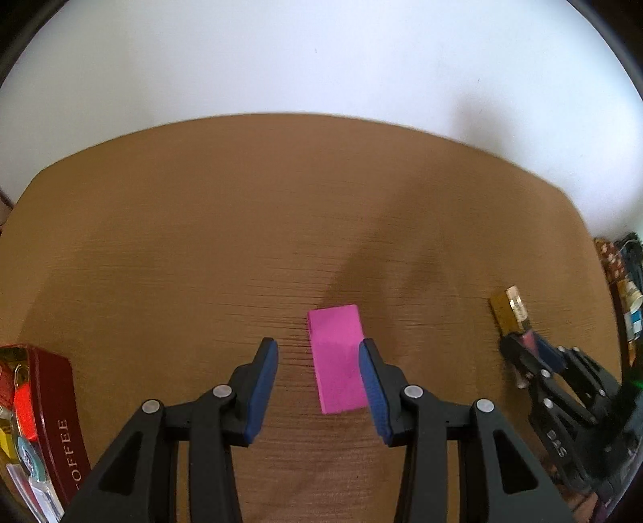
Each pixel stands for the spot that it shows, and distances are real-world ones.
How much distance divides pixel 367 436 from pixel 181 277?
0.498ft

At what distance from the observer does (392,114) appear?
9.32 inches

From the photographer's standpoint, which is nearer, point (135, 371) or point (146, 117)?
point (135, 371)

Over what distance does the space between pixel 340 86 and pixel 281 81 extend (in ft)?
0.215

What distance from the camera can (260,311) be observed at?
142 mm

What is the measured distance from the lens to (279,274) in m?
0.152

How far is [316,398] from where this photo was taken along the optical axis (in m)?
0.124

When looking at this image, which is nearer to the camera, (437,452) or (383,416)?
(437,452)

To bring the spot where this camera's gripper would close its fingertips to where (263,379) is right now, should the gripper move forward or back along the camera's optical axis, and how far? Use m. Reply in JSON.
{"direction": "back", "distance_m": 0.045}

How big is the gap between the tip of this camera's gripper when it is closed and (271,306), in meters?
0.034

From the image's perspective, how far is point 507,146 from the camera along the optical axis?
0.233 meters

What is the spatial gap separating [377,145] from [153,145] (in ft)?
0.806

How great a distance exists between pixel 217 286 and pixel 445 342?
15.1cm

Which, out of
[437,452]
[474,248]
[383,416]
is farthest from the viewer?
[474,248]

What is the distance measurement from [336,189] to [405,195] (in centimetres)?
5.9

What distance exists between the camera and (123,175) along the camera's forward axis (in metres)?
0.186

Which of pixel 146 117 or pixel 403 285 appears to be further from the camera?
pixel 146 117

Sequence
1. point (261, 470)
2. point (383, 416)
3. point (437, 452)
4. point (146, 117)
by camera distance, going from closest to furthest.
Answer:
point (437, 452) → point (383, 416) → point (261, 470) → point (146, 117)

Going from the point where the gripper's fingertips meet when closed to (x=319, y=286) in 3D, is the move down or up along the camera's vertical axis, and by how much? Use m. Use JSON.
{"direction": "up", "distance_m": 0.028}

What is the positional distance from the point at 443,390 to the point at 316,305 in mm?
98

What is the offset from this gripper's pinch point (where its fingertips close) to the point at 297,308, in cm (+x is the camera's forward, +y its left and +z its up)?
(1.4, 1.1, 1.5)

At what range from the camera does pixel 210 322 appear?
13.7 centimetres

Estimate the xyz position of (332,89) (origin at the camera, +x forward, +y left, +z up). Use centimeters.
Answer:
(21.6, -1.8, 20.5)

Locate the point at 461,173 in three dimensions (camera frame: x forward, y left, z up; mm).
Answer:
(213, -154, 106)

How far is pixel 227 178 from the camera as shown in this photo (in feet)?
0.602

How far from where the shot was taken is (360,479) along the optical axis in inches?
4.08

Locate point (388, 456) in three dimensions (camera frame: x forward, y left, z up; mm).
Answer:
(110, -42, -105)
